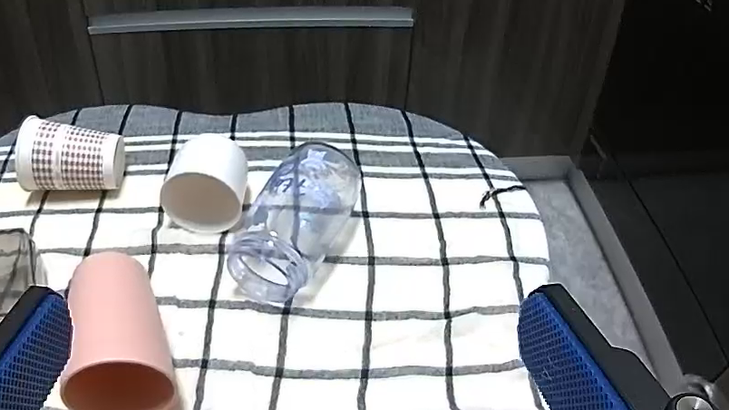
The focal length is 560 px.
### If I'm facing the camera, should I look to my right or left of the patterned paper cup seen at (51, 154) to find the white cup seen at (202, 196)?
left

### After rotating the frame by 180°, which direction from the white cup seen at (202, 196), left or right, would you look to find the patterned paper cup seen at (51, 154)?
right

